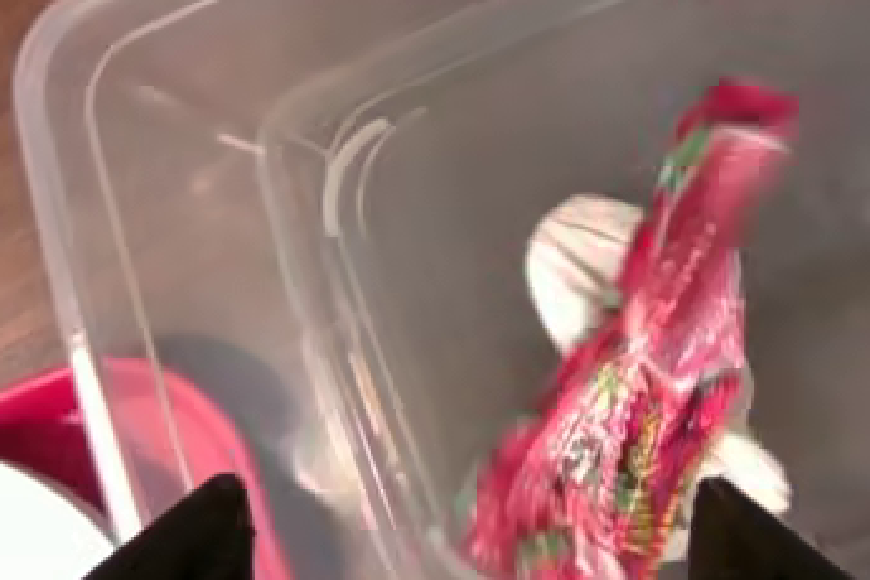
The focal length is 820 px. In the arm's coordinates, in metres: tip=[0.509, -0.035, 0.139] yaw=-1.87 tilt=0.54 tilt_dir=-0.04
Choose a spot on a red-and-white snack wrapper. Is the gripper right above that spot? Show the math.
Red-and-white snack wrapper: pixel (629, 382)
Going straight down, the gripper lands at: (546, 382)
Gap right in the picture ≈ 0.021 m
Gap up in the picture ≈ 0.006 m
Picture right, in the arm's axes = (cos(yaw), sin(yaw)) = (cos(-1.87), sin(-1.87)) = (-0.295, -0.956)
Picture up, in the arm's axes = (-sin(yaw), cos(yaw)) = (0.956, -0.295)
Move = gap right * picture right + gap up * picture up = 0.021 * (-0.295, -0.956) + 0.006 * (0.956, -0.295) = (0.000, -0.022) m
New position = tip + move = (0.509, -0.035) + (0.000, -0.022) = (0.509, -0.057) m
Distance to move = sqrt(0.000^2 + (-0.022)^2) = 0.022 m
Lined up (within 0.02 m)? 0.022 >= 0.02, so no
